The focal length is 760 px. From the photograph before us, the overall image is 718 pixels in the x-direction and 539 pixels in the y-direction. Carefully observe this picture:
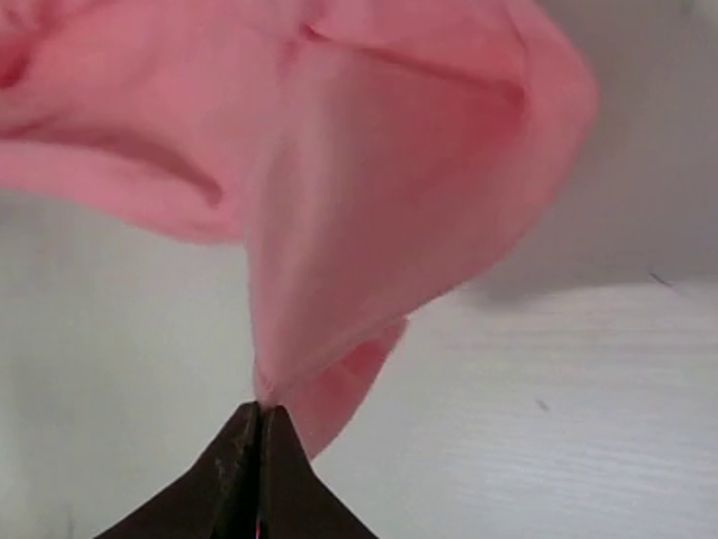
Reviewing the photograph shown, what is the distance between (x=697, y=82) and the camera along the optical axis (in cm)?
26.9

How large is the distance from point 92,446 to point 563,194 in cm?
39.5

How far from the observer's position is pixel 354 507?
0.396 m

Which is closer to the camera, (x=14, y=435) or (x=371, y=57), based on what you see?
(x=371, y=57)

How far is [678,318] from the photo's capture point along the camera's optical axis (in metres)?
0.286

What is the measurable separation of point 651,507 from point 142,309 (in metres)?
0.309

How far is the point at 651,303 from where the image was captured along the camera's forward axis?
29.0cm

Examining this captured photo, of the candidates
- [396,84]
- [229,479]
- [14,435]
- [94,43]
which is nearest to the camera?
[229,479]

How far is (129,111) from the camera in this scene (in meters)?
0.413

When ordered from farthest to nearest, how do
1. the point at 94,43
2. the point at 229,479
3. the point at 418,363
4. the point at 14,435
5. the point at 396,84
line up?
the point at 14,435
the point at 94,43
the point at 418,363
the point at 396,84
the point at 229,479

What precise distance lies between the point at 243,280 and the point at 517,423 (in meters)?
0.165

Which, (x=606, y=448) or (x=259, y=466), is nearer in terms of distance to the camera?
(x=259, y=466)

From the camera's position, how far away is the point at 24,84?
1.503 ft

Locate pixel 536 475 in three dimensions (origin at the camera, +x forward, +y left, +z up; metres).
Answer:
(0.331, -0.076, -0.089)

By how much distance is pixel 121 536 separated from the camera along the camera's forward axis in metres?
0.081

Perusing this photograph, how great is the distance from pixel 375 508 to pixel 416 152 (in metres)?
0.195

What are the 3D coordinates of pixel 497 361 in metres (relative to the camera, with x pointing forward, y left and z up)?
(0.332, -0.059, -0.040)

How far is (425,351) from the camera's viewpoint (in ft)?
1.154

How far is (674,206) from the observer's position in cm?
28.0

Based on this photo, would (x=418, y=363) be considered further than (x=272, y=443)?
Yes

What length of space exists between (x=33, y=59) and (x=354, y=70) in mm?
256

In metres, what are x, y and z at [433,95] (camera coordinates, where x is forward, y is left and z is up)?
(0.302, -0.028, 0.067)

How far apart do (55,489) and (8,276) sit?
17.5 centimetres
